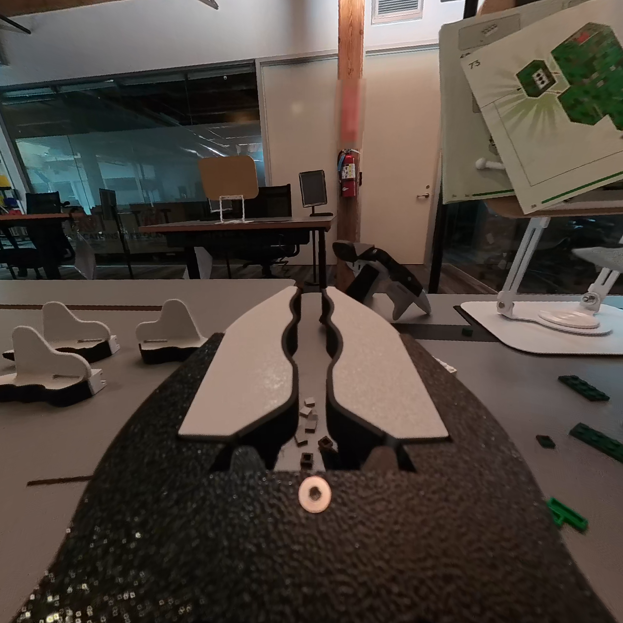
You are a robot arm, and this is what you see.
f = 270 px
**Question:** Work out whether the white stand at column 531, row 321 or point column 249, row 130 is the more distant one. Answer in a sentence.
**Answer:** Of the pair the white stand at column 531, row 321 and point column 249, row 130, the one farther out is point column 249, row 130.

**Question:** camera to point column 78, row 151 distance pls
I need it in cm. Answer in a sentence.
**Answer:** The camera sees point column 78, row 151 at a depth of 382.1 cm.

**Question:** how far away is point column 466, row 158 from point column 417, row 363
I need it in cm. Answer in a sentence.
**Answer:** Going straight from point column 417, row 363 to point column 466, row 158 covers 29.1 cm.

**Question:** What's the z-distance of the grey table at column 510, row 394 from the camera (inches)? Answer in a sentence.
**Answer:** The grey table at column 510, row 394 has a depth from the camera of 9.6 in.

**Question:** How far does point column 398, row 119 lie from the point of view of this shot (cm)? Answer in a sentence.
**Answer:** The estimated depth of point column 398, row 119 from the camera is 314.0 cm.

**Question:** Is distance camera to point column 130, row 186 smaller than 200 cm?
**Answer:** no

